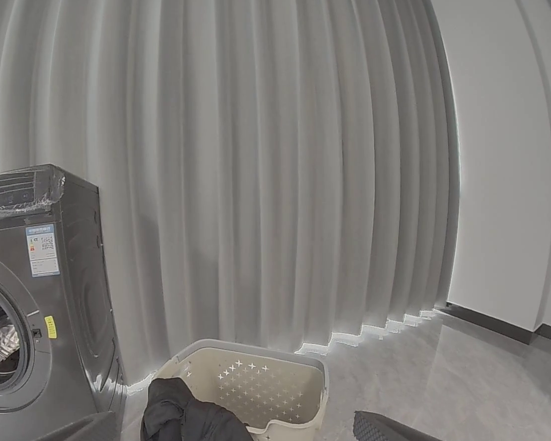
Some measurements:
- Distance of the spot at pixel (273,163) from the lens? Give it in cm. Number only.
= 113.2
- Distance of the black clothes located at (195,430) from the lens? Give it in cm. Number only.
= 36.0
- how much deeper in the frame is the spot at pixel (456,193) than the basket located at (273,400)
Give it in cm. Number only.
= 122.2
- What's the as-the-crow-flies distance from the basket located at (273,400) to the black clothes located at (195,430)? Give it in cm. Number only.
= 31.6
